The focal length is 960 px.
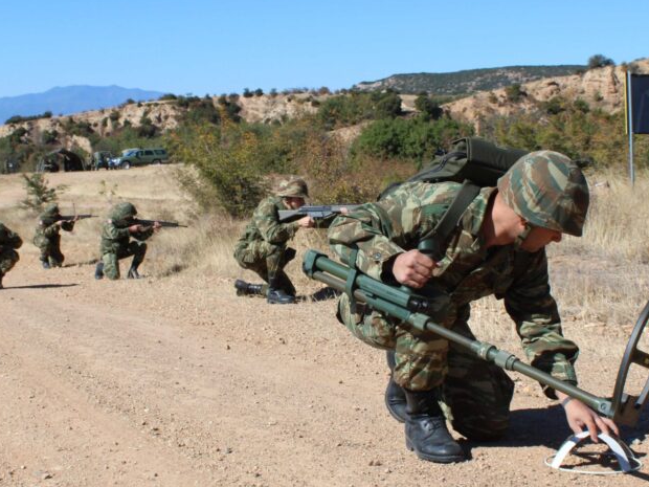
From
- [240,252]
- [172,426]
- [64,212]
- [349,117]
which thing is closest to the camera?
[172,426]

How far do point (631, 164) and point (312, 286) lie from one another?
646 cm

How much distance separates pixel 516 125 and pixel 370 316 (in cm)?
2292

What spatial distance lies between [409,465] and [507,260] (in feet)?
3.75

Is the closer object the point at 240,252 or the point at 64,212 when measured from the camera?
the point at 240,252

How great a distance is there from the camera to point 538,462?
4.77 meters

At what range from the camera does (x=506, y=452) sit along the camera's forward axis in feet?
16.2

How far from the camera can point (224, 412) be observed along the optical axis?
5.93 metres

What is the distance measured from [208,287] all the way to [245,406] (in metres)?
5.90

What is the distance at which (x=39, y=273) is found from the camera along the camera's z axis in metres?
15.4

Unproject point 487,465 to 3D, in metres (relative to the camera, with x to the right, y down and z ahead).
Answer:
(0.81, 1.11, 4.77)

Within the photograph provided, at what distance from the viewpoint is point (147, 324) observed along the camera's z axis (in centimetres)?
917

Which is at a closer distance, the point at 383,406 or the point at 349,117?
the point at 383,406

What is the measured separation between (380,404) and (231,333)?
2812mm

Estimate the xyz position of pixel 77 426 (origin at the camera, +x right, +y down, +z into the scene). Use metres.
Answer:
(-1.48, 1.10, 5.74)

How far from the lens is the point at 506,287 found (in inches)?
191

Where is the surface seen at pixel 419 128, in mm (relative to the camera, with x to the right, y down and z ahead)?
(2867, -3483, 28985)

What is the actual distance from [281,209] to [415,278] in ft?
22.0

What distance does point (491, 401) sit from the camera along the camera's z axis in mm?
5037

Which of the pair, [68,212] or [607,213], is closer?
[607,213]

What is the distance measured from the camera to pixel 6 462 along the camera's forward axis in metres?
5.15

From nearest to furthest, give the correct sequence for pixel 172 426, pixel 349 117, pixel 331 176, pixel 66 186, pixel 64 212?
1. pixel 172 426
2. pixel 331 176
3. pixel 64 212
4. pixel 66 186
5. pixel 349 117

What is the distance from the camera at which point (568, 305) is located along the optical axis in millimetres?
9018
